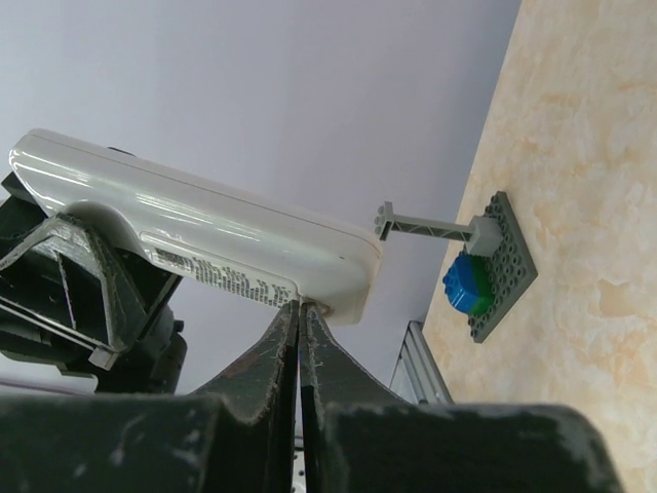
Given the spot at column 297, row 144 and the spot at column 144, row 218, the farther one from the lens is the spot at column 297, row 144.
The image puts the spot at column 306, row 151 at a depth of 659mm.
The spot at column 437, row 241 appears at a camera distance of 725mm.
